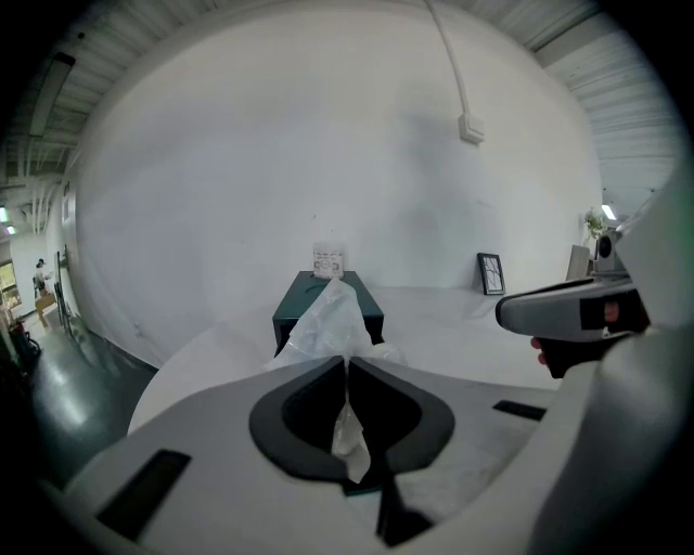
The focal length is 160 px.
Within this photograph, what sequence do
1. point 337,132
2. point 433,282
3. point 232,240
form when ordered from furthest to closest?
1. point 433,282
2. point 232,240
3. point 337,132

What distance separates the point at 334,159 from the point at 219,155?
0.38 metres

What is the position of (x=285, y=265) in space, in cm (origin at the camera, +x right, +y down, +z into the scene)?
(-18.6, -3.8, 48.0)

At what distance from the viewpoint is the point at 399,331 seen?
11.90 inches

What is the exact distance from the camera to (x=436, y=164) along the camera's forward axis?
41.3 centimetres

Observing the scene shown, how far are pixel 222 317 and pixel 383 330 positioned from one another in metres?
0.58

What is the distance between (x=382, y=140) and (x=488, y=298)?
59.7 centimetres

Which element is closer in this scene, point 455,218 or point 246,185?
point 246,185

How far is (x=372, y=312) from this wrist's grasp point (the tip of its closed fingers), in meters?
0.12

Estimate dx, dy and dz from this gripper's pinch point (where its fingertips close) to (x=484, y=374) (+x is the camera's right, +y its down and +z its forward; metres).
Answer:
(0.203, 0.096, 0.076)

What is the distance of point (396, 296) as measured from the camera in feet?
1.49

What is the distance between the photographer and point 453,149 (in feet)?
1.30

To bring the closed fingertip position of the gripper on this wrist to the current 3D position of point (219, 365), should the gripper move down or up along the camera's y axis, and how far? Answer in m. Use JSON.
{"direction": "down", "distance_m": 0.079}

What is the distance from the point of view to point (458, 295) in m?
0.47

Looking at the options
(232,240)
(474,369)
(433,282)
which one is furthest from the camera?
(433,282)

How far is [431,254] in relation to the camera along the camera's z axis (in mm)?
492

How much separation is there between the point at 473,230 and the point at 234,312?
890 mm

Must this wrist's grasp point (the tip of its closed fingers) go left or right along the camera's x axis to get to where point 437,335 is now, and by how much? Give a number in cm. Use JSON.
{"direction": "right", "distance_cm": 16.9}

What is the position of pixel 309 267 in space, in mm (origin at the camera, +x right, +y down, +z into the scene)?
(-112, -31, 483)

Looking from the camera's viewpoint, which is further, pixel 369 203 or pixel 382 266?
pixel 382 266

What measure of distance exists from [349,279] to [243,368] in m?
0.26

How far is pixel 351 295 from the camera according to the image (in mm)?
128

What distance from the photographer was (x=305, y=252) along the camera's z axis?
473 millimetres

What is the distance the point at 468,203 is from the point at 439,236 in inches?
6.58

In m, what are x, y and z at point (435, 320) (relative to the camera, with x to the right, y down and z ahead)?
(0.198, 0.096, 0.336)

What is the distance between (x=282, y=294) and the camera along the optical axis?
50.4cm

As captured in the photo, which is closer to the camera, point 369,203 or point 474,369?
point 474,369
